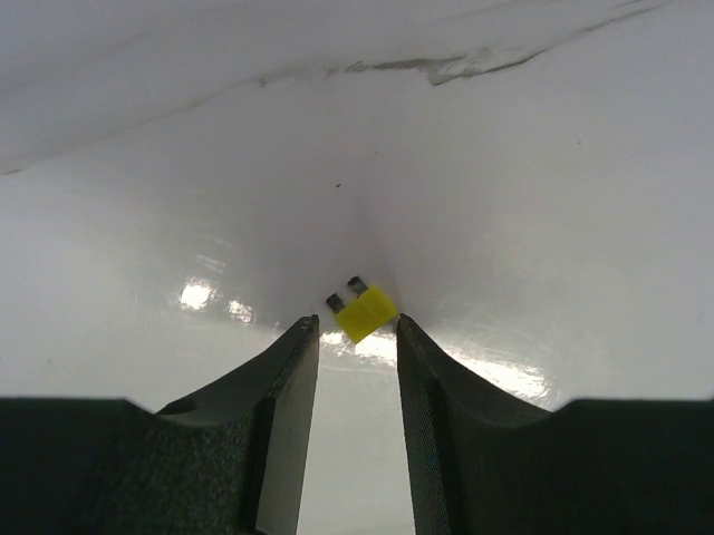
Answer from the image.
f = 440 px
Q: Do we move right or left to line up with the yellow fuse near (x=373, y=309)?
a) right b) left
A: a) right
